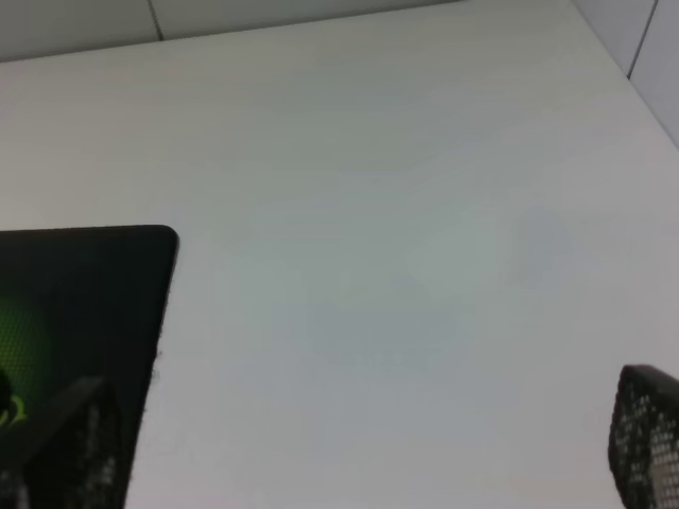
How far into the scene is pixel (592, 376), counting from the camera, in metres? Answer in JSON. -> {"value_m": 0.391}
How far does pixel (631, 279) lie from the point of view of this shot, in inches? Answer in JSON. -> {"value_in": 17.1}
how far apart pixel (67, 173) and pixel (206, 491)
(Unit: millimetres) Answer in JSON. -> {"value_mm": 301}
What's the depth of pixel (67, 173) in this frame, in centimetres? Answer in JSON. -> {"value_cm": 53.0}
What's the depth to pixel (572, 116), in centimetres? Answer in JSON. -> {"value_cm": 54.2}
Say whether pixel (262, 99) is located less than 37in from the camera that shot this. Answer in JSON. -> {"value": true}
